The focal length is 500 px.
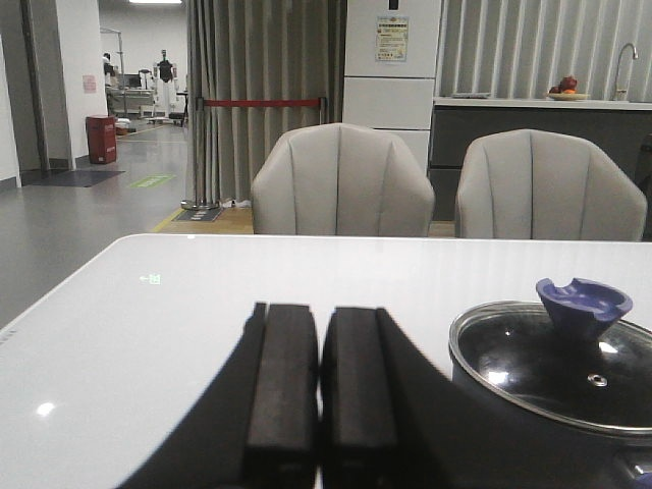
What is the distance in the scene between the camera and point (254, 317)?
0.106m

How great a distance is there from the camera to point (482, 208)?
51.60 inches

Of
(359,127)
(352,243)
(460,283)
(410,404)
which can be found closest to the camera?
(410,404)

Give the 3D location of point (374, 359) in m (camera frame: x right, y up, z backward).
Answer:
(0.009, -0.026, -0.095)

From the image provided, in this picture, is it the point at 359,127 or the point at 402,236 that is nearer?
the point at 402,236

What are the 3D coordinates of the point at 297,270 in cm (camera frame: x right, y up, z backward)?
(-4.4, -7.3, -75.4)

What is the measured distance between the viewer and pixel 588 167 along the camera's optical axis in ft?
4.391

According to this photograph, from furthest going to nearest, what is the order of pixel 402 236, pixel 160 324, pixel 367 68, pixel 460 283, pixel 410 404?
1. pixel 367 68
2. pixel 402 236
3. pixel 460 283
4. pixel 160 324
5. pixel 410 404

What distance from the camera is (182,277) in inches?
28.12

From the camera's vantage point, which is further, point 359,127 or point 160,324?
point 359,127

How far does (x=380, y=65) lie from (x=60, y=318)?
2.762 meters

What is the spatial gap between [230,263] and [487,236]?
0.799 m

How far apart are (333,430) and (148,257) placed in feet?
2.510

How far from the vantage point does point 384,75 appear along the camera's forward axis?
10.085 ft

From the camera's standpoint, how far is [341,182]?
1407mm

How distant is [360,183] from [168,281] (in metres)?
0.781

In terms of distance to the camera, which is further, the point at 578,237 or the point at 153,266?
the point at 578,237

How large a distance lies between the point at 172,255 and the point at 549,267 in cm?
60.0

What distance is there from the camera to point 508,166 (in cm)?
137.1

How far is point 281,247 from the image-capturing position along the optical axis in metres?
0.858

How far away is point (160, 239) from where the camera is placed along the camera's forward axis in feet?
2.873

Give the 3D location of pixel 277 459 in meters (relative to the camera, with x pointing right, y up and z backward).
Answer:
(-0.007, -0.035, -0.073)

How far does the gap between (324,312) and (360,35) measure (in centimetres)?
270.0
